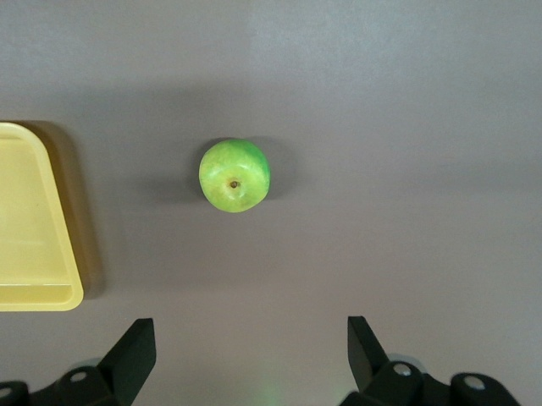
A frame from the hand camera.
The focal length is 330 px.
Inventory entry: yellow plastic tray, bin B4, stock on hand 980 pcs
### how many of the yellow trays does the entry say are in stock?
980 pcs

### Which one is the hand closer to, the green apple at (235, 175) or the yellow-orange tray at (38, 296)? Answer in a sentence.
It would be the green apple.

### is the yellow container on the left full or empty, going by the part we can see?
looks empty

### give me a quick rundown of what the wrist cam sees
A single green apple sits on a plain grey surface, with part of an empty yellow tray cut off at the left edge. Two black gripper fingers show at the bottom of the frame.

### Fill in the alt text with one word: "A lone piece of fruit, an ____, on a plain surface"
apple

